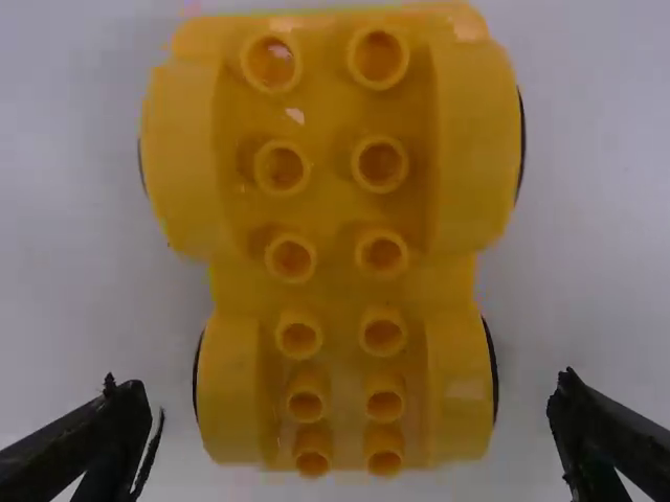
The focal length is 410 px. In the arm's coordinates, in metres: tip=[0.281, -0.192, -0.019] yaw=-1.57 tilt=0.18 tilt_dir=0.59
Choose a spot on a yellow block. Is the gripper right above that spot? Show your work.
Yellow block: pixel (331, 152)
Where the gripper would land: (346, 403)
Offset right in the image ≈ -0.002 m
Offset up in the image ≈ 0.057 m
Image right, in the arm's axes = (cos(yaw), sin(yaw)) = (cos(-1.57), sin(-1.57)) = (0.001, -1.000)
Image up, in the arm's axes = (-sin(yaw), cos(yaw)) = (1.000, 0.001)
Move = offset right * image right + offset up * image up = -0.002 * (0.001, -1.000) + 0.057 * (1.000, 0.001) = (0.057, 0.002) m
Goal = tip + move = (0.281, -0.192) + (0.057, 0.002) = (0.338, -0.190) m
Distance to move = sqrt(0.057^2 + 0.002^2) = 0.057 m
Lined up (within 0.02 m)? 0.057 >= 0.02, so no
